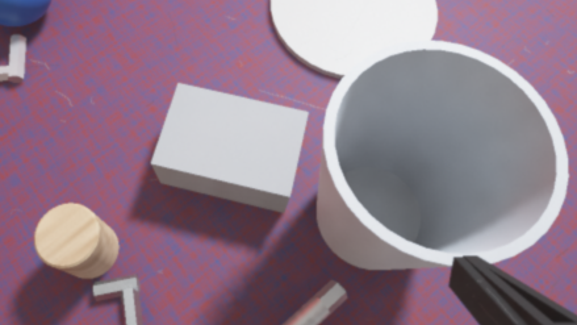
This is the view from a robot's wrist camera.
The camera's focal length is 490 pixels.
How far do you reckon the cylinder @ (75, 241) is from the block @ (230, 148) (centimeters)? 6.9
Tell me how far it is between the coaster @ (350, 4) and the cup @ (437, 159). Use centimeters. 10.2
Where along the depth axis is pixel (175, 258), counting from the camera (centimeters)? 20.5
